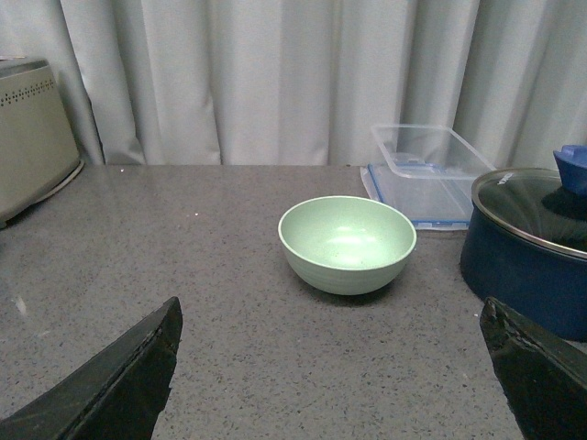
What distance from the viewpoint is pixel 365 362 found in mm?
302

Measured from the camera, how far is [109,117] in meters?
0.622

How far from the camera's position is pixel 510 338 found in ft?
0.284

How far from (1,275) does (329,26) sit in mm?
545

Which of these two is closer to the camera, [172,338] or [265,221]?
[172,338]

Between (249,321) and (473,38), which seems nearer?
(249,321)

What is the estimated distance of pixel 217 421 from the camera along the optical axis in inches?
10.20

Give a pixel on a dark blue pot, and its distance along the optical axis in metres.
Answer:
(532, 242), 0.292 metres

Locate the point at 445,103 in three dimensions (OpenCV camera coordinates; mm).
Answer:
(256, -206, 614)

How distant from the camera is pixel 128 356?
0.075 meters

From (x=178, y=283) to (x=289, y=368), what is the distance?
0.161 m

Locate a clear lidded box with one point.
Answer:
(426, 175)

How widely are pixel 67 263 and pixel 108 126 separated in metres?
0.306

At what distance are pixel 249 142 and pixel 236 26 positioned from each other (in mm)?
185

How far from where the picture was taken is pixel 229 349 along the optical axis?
31.4 cm

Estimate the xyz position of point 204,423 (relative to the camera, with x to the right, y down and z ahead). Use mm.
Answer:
(-64, 141, 258)

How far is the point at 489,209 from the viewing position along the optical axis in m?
0.337

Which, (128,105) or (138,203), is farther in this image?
(128,105)

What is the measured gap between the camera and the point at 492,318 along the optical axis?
0.094 m
